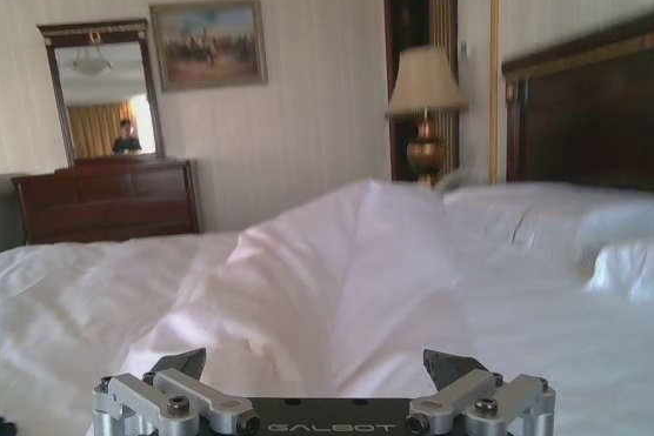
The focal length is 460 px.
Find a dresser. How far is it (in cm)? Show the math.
Location: (114, 201)
Opposite edges: (22, 209), (194, 193)
Size in the image = √((194 − 22)² + (209 − 193)²) = 173 px
Physical size ≈ 115.1 cm
Distance = focal length × physical size / size in the image = 460 × 115.1 / 173 = 306.0 cm
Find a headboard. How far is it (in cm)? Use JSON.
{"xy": [589, 99], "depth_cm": 154.9}
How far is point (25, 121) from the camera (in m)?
3.395
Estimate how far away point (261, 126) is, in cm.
361.6
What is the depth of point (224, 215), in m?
3.718
